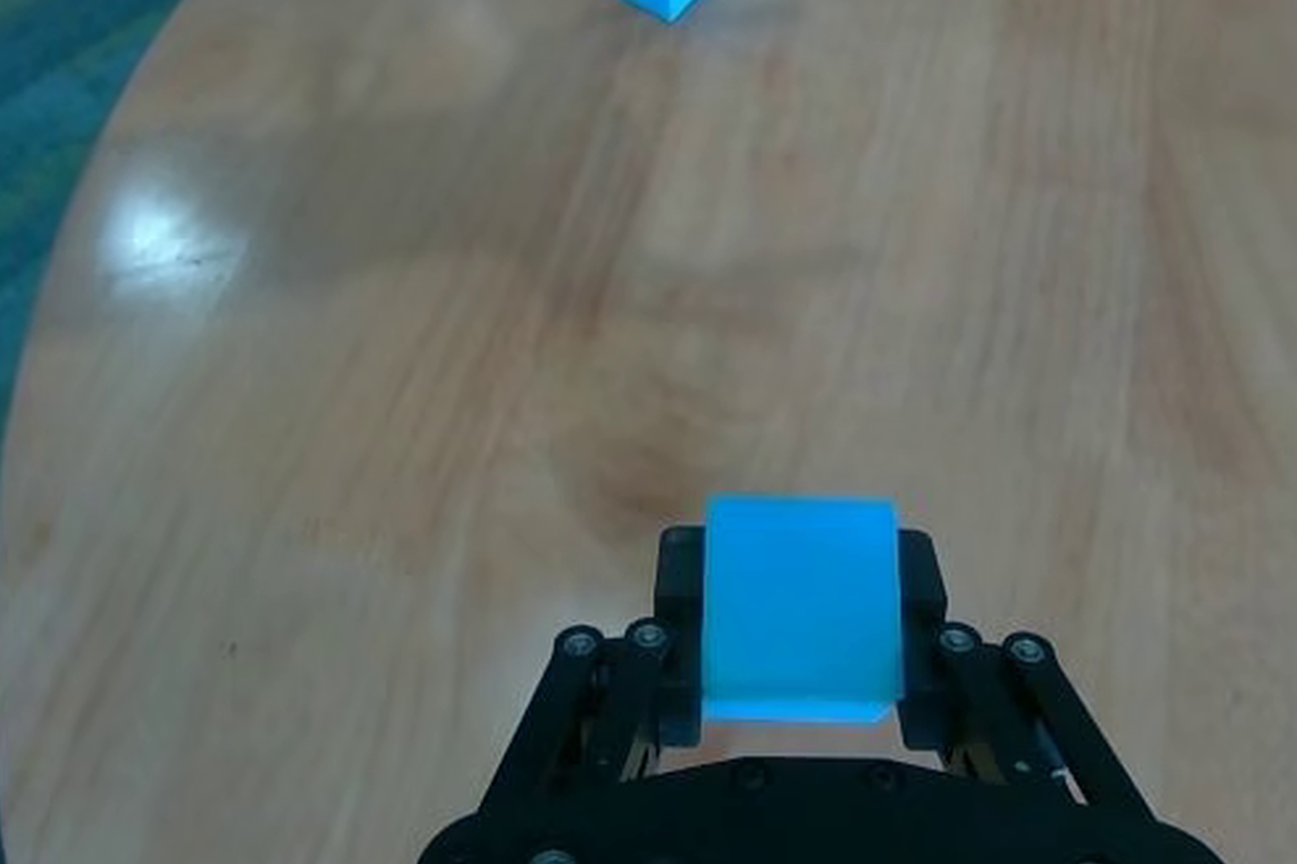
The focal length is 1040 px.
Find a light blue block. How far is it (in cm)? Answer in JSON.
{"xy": [802, 636], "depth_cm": 14.6}
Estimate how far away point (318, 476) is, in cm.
24.2
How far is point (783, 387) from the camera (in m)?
0.254
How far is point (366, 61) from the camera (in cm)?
29.9
